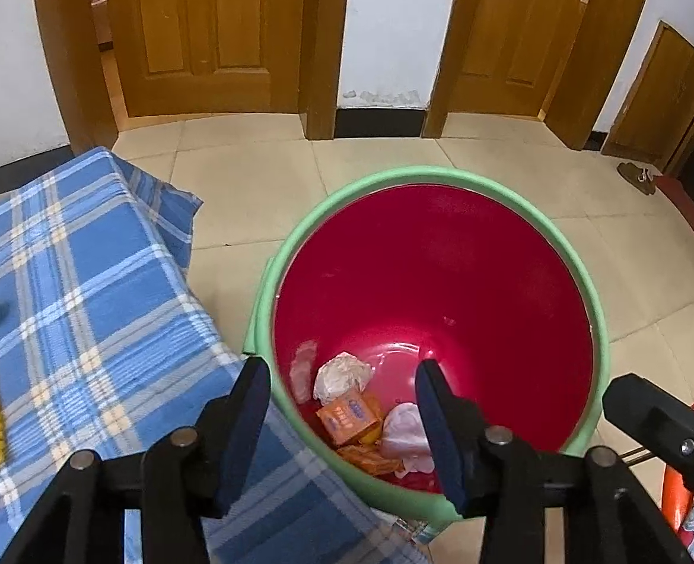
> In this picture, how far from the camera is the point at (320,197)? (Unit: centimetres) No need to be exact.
109 cm
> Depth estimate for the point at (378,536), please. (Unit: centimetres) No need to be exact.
13 cm
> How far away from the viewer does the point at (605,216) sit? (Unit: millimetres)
1240 mm
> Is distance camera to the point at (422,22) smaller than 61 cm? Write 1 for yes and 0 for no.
0
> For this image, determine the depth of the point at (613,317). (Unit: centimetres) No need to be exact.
92 cm
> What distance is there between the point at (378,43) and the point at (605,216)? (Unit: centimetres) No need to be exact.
114 cm
